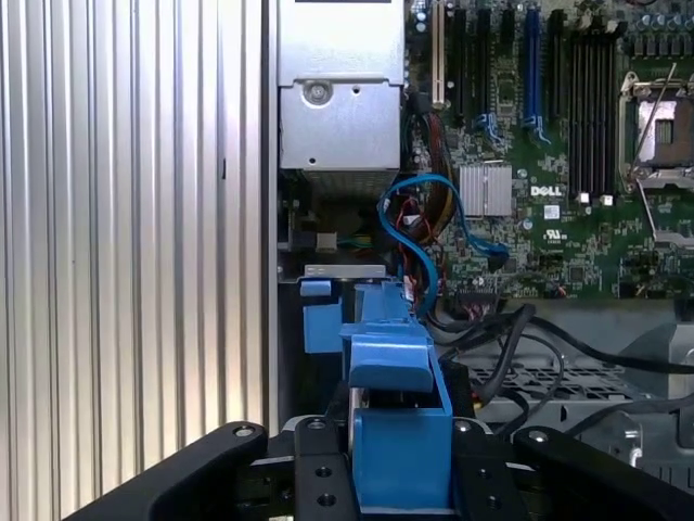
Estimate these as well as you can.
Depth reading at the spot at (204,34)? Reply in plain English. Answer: Somewhere near 38.4 centimetres.
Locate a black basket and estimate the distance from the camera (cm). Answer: This image doesn't seem to have a black basket in it.
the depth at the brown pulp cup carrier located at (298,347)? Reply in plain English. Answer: There isn't a brown pulp cup carrier in this view.
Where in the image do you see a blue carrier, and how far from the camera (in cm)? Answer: (396,375), 10.9 centimetres
